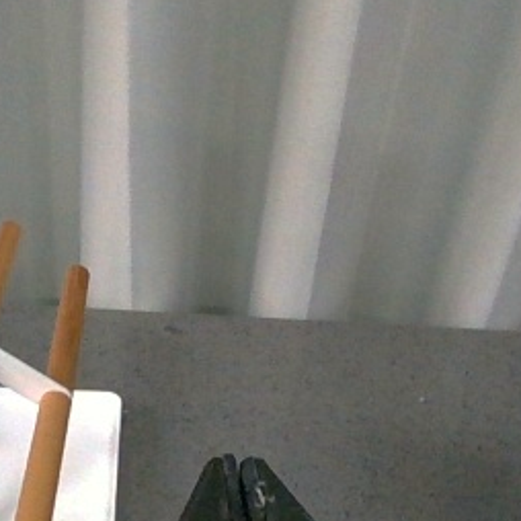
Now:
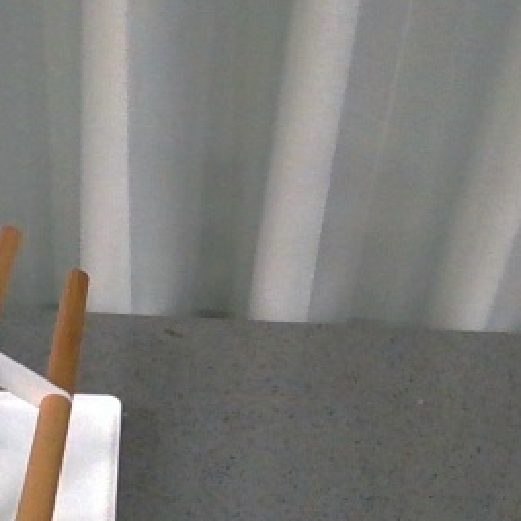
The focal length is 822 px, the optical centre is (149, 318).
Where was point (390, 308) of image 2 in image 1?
[391, 305]
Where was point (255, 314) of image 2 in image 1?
[256, 311]
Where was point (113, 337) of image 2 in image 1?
[114, 333]
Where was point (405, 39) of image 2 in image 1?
[407, 35]
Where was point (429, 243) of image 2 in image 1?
[431, 240]
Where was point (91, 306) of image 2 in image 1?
[91, 302]
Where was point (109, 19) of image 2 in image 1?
[110, 14]
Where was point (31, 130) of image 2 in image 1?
[31, 125]
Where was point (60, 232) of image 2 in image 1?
[60, 228]
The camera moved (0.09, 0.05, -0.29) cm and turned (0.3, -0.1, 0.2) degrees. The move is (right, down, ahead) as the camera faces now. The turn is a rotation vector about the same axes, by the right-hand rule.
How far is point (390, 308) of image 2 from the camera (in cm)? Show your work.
Same point in image 1: (391, 305)
Lens distortion: small
With the camera's turn undone = (391, 305) rotated by (-0.3, 0.1, -0.2) degrees = (393, 308)
Shift in x = 393 - 390 = 3 px, too small to triangulate
Depth by eye ≈ 71.5 cm
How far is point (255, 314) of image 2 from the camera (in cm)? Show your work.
Same point in image 1: (256, 311)
Lens distortion: small
With the camera's turn undone = (256, 311) rotated by (-0.3, 0.1, -0.2) degrees = (257, 315)
Shift in x = 257 - 255 = 2 px, too small to triangulate
Depth by eye ≈ 70.1 cm
